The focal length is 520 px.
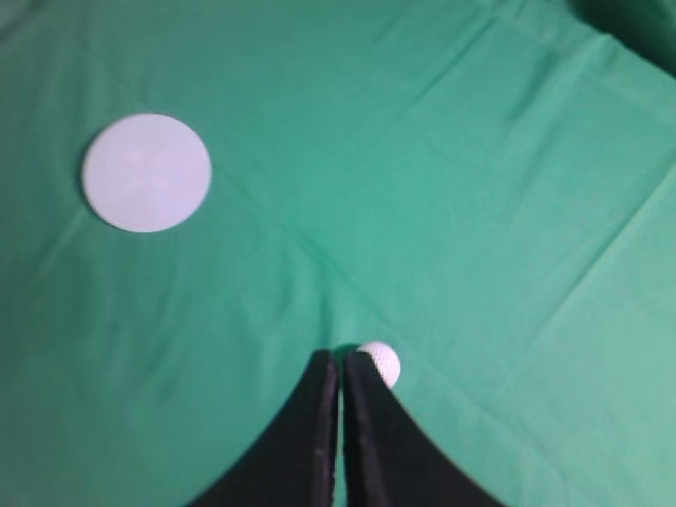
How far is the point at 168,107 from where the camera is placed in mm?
563

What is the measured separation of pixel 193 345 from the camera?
467 mm

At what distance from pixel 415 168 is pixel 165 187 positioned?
0.25 metres

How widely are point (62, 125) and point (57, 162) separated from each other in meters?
0.05

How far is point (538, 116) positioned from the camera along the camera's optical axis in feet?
1.71

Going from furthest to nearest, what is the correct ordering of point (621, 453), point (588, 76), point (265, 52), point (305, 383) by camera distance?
point (265, 52), point (588, 76), point (621, 453), point (305, 383)

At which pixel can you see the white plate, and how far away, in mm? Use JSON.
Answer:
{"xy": [148, 172], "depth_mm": 527}

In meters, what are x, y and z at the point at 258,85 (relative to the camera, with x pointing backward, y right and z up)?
(-0.565, -0.089, 0.163)

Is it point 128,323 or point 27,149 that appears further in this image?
point 27,149

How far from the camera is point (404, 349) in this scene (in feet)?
1.49

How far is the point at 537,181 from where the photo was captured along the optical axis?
1.631 feet

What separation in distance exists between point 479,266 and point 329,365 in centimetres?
39.1

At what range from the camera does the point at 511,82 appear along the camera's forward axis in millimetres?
537

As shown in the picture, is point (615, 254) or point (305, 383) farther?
point (615, 254)

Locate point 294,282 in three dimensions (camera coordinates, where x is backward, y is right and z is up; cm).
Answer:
(-48.2, -4.3, -4.5)

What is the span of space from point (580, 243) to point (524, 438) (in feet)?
0.59

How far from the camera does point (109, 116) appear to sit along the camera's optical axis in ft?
1.85

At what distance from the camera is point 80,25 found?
612 millimetres
